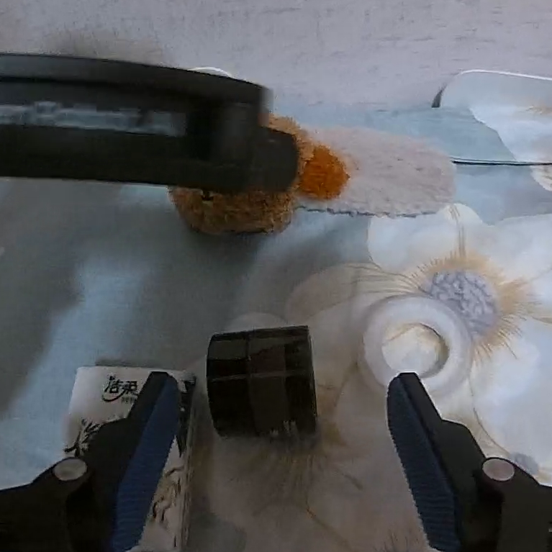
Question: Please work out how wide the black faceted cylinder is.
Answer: around 3.2 cm

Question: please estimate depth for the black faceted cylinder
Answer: around 12.6 cm

